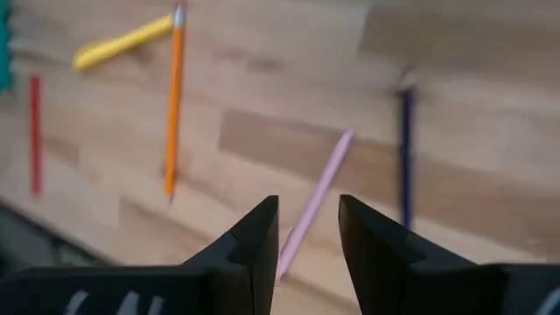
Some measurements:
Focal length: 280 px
After a 90-degree clockwise rotation of the image, is the salmon pencil @ <318, 197> positioned above or below the dark pencil @ <405, 149>? Above.
Horizontally in the camera view, the space between the dark pencil @ <405, 149> and the salmon pencil @ <318, 197> lies on which side of the dark pencil @ <405, 149>, right or left? Left.
When handing tools across in bottom-to-top image order, which of the dark pencil @ <405, 149> or the salmon pencil @ <318, 197> passes over first? The salmon pencil.
In a y-up frame laid over the photo, is the y component of the offset vector from the salmon pencil @ <318, 197> toward the dark pencil @ <405, 149> negative or positive? Positive.
